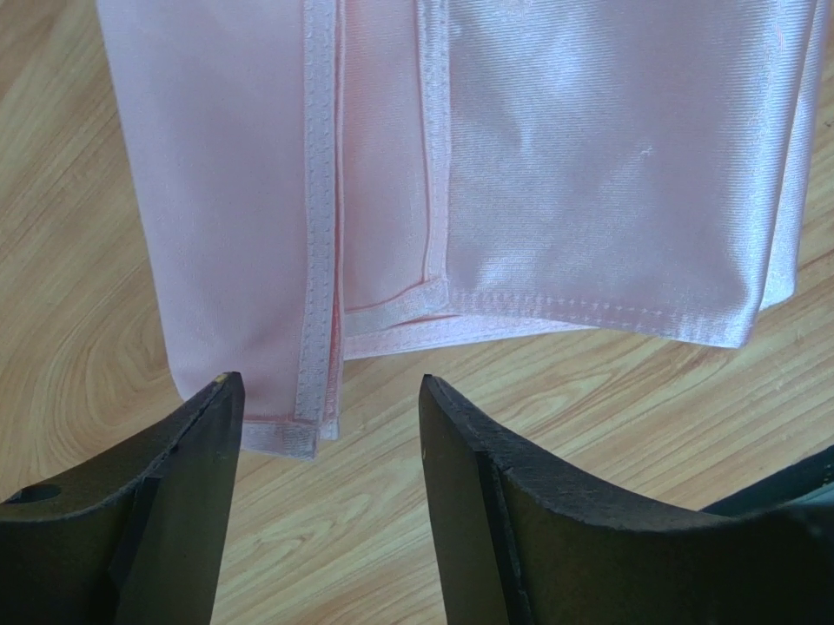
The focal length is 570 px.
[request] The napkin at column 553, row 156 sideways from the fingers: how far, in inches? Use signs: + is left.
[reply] -2.3
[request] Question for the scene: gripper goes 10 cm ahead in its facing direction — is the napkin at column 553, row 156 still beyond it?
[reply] No.
